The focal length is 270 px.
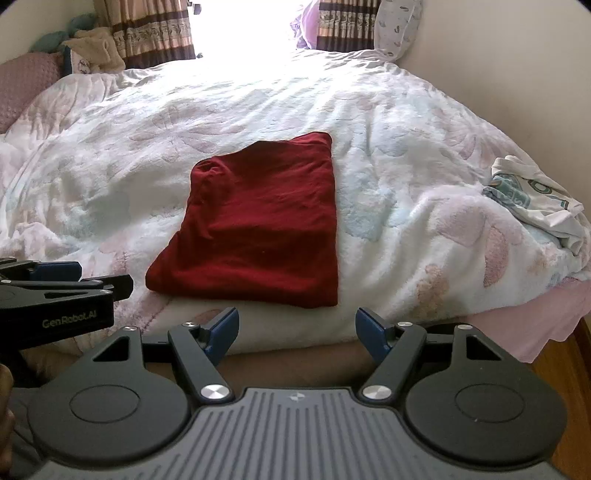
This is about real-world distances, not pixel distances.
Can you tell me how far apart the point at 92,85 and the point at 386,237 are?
1.592m

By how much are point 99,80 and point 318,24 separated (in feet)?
5.265

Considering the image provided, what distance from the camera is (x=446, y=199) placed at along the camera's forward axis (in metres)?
0.379

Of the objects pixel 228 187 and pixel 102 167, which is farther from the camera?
pixel 102 167

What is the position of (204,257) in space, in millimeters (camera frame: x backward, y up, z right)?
(-304, -8, -112)

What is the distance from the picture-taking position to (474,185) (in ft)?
1.486

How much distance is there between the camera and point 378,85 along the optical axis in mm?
860

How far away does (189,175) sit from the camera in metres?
0.464

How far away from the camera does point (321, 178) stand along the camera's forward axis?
1.273 feet

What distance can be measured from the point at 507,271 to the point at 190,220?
433 mm

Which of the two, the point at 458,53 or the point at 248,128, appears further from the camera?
the point at 458,53

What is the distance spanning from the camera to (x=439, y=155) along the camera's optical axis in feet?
1.647

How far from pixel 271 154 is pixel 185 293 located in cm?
26.7

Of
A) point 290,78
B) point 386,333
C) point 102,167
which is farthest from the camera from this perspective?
point 290,78

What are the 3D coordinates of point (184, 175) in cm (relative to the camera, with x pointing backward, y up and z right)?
(-46.2, 13.8, -21.4)

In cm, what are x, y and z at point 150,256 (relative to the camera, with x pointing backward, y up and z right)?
(-32.6, -0.8, -19.8)

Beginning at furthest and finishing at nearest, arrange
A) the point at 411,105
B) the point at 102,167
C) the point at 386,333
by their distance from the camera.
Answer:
the point at 411,105 > the point at 102,167 > the point at 386,333

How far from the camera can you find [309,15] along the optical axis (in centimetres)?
159.9

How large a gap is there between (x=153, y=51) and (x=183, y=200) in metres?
1.854

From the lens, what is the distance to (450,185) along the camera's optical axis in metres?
0.442

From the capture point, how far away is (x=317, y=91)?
77.4cm

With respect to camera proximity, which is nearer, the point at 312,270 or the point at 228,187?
the point at 312,270

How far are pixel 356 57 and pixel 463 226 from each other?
4.609 feet
